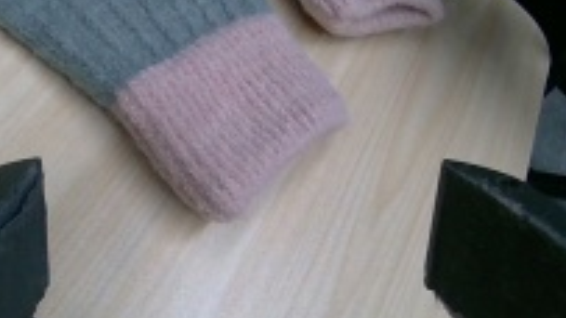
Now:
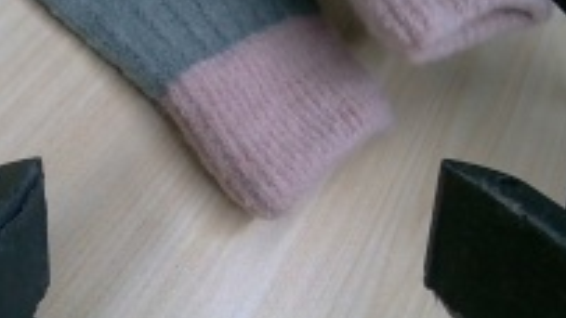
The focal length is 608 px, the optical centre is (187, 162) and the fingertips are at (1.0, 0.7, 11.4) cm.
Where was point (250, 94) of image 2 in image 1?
[200, 98]
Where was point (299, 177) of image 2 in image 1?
[251, 179]
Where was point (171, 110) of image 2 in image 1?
[121, 117]
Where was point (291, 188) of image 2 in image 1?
[243, 190]
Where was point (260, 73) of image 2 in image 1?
[210, 77]
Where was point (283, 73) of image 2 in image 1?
[233, 76]
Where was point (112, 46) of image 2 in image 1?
[60, 54]
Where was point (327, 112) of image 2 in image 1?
[279, 113]
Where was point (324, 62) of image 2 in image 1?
[275, 62]
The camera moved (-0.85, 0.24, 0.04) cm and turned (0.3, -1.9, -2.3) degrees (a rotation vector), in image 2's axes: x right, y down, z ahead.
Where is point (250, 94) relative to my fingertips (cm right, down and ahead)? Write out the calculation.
Same point in image 1: (200, 98)
Lens distortion: small
Corrected for the turn = (200, 98) rotated by (-0.3, 1.9, 2.3) degrees = (223, 102)
Parallax in x = 223 - 250 = -27 px
Pixels from centre = 223 - 187 = 36 px
Depth = (focal length * move right - pixels from centre * move ahead) / parallax = (608 * (-0.85) - 36 * 0.04) / (-27) = (-516.8 - 1.44) / (-27) = -518.24 / (-27) = 19.2 cm
Right of the camera = (x - centre x) * depth / focal length = (250 - 187) * 19.2 / 608 = 2.0 cm
Down from the camera = (y - centre y) * depth / focal length = (94 - 162) * 19.2 / 608 = -2.1 cm
From the fingertips = (right, down, depth) - fingertips = (2.0, -2.1, 19.2) - (1.0, 0.7, 11.4) = (1.0, -2.8, 7.8) cm
Would closing now pinch that exact spot? no
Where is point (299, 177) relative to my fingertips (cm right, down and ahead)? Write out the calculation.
Same point in image 1: (251, 179)
Lens distortion: small
Corrected for the turn = (251, 179) rotated by (-0.3, 1.9, 2.3) degrees = (271, 185)
Parallax in x = 271 - 299 = -28 px
Pixels from centre = 271 - 187 = 84 px
Depth = (focal length * move right - pixels from centre * move ahead) / parallax = (608 * (-0.85) - 84 * 0.04) / (-28) = (-516.8 - 3.36) / (-28) = -520.16 / (-28) = 18.6 cm
Right of the camera = (x - centre x) * depth / focal length = (299 - 187) * 18.6 / 608 = 3.4 cm
Down from the camera = (y - centre y) * depth / focal length = (177 - 162) * 18.6 / 608 = 0.5 cm
From the fingertips = (right, down, depth) - fingertips = (3.4, 0.5, 18.6) - (1.0, 0.7, 11.4) = (2.4, -0.2, 7.2) cm
Would closing now pinch that exact spot? no
